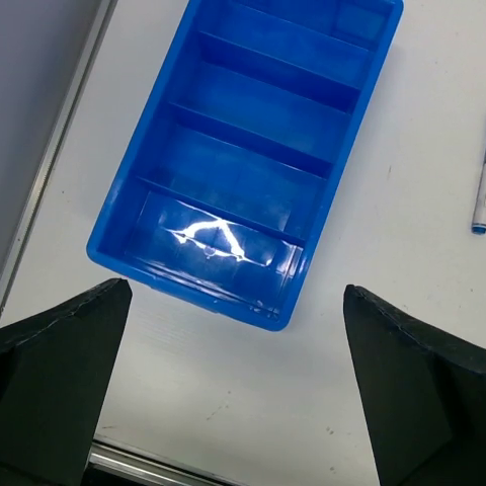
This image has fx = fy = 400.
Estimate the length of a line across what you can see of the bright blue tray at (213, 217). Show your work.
Real size ≈ 19.9 cm
Opposite edges: (149, 98), (342, 169)
Apparent size = √((342 − 149)² + (169 − 98)²) = 206 px
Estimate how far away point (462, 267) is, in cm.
44.7
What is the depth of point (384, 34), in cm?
39.4
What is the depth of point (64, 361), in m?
0.101
